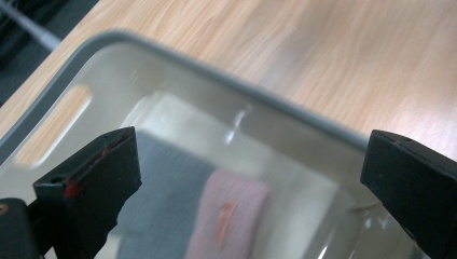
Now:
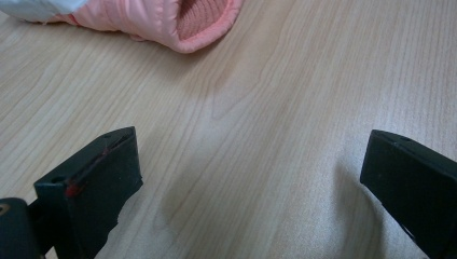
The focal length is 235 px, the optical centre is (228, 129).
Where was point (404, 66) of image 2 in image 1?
out of view
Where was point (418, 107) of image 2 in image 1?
out of view
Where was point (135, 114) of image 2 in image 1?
[418, 91]
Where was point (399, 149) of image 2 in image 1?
on the gripper
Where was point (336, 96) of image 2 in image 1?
out of view
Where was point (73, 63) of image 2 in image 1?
[352, 49]
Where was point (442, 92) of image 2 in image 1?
out of view
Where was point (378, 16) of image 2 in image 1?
out of view
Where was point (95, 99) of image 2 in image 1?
[382, 78]
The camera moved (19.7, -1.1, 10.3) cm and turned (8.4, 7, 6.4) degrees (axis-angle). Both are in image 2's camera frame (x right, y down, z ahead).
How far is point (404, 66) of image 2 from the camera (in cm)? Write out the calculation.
Same point in image 1: out of view, so can't triangulate
Depth by eye ≈ 12.3 cm
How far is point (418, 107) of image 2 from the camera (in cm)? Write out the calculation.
Same point in image 1: out of view, so can't triangulate
Depth by eye ≈ 11.1 cm
